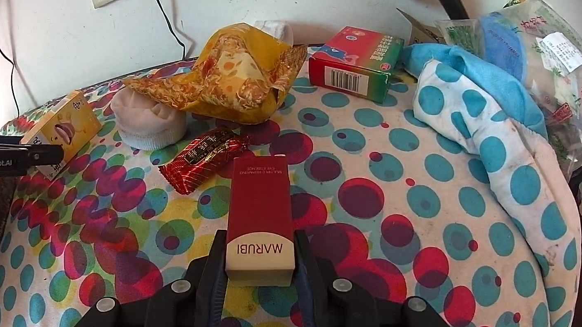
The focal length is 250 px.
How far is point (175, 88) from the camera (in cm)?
17.6
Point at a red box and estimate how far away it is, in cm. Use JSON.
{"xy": [259, 235], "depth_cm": 10.6}
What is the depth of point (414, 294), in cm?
11.1
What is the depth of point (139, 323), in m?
0.065
